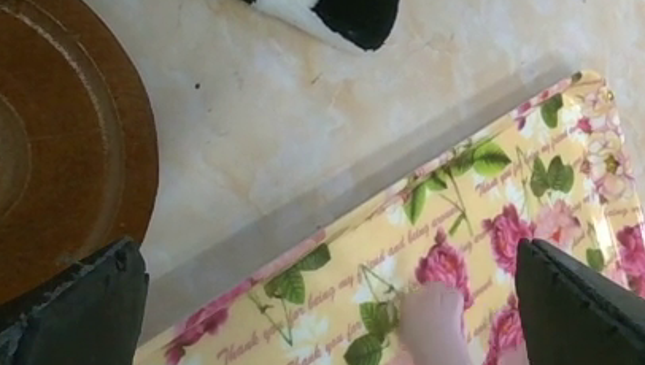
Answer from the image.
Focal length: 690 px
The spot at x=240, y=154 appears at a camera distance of 22.7 cm.
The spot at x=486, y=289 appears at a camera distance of 29.6 cm.
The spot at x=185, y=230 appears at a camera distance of 21.4 cm.
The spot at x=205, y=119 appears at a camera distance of 22.0 cm.
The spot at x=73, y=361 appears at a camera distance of 10.9 cm.
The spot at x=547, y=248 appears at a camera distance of 13.8 cm.
